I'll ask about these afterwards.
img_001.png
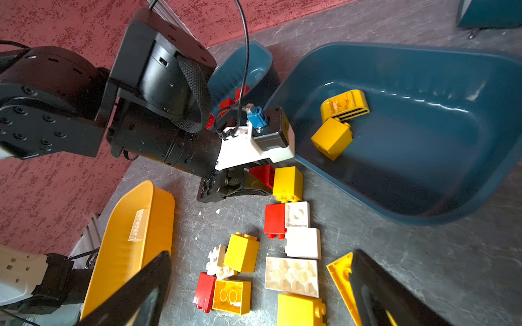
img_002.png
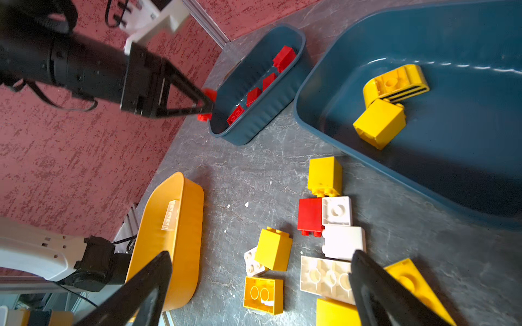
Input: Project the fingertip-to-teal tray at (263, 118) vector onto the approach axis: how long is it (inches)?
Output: 11.4 inches.
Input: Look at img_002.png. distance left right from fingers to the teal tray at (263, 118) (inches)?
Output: Probably 0.6 inches right.
